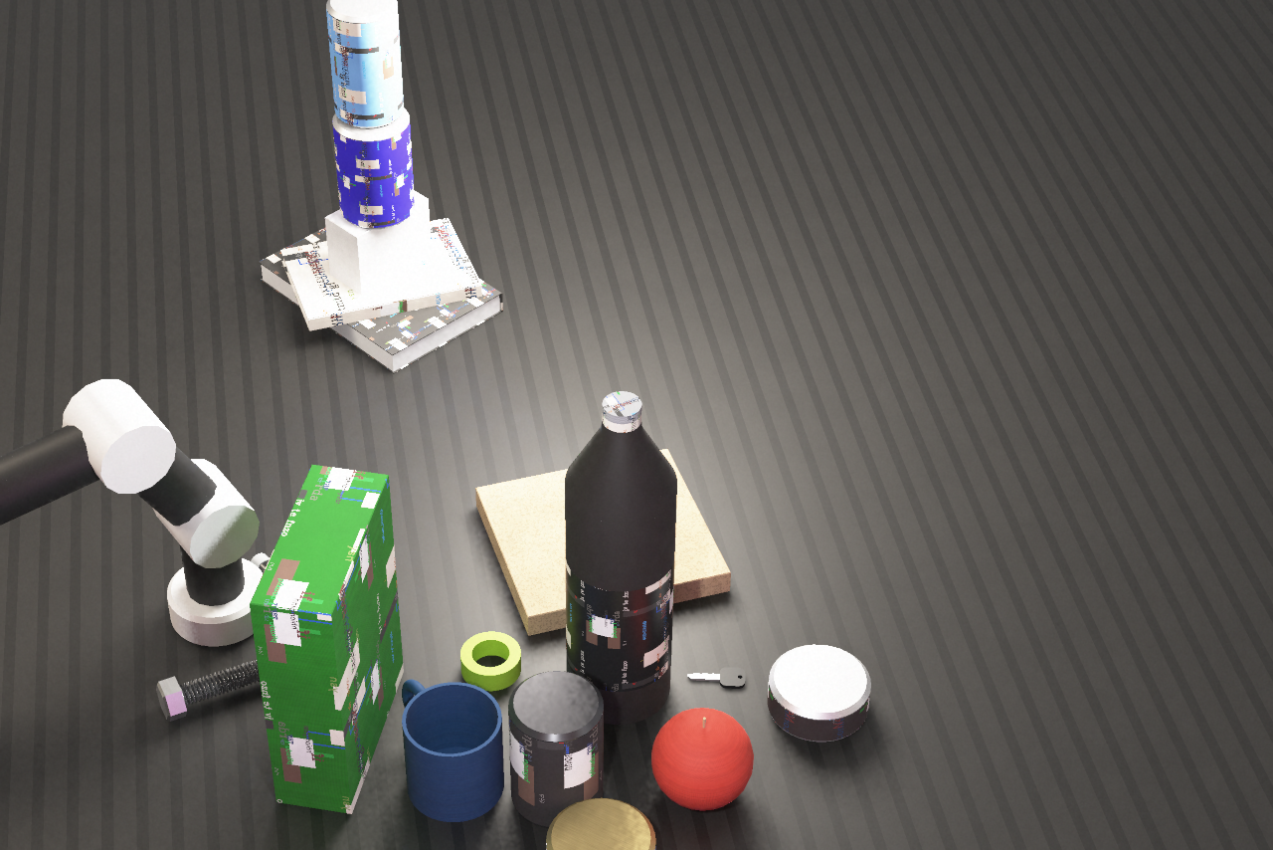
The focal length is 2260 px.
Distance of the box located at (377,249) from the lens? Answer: 7.3 ft
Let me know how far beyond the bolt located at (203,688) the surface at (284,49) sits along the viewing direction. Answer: 2.7 ft
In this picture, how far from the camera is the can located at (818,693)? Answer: 6.1 ft
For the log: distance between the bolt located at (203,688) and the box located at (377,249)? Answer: 1.8 ft
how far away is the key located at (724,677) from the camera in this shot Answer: 6.3 ft
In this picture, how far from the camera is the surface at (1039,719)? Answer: 6.2 ft
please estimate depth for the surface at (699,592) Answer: 6.5 ft
